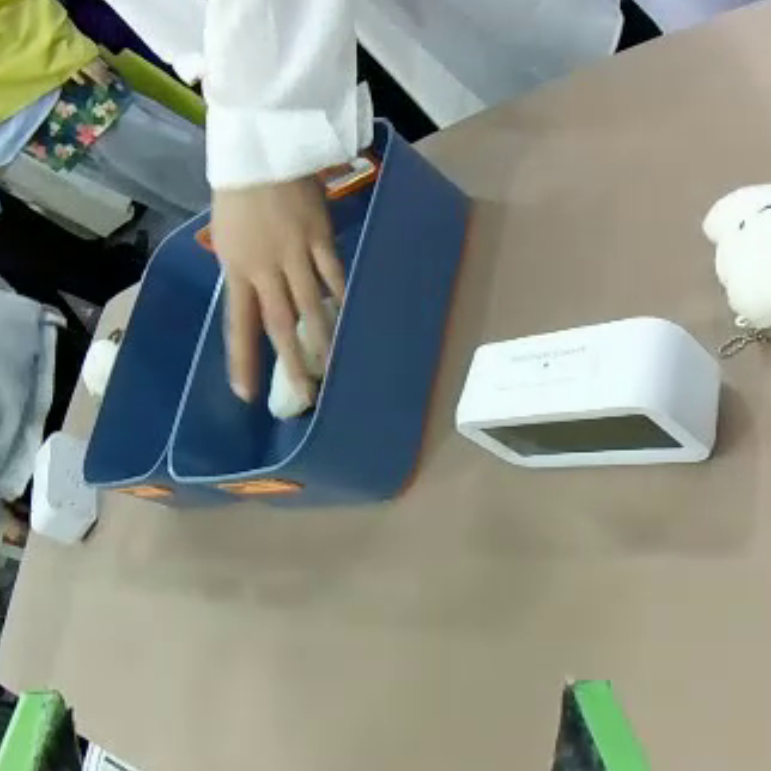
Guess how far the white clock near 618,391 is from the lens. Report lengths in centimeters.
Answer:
Depth: 39.1 cm.
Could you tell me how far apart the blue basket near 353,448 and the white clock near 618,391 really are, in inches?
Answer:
Somewhere around 8.2 in.
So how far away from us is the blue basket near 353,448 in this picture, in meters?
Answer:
The depth is 0.554 m.
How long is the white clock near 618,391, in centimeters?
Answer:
around 13.9 cm
